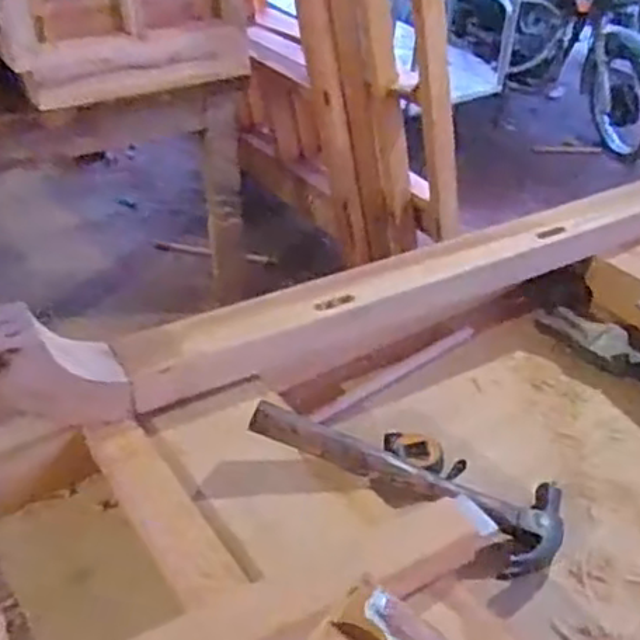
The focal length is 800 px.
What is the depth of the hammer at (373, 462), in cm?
80.6
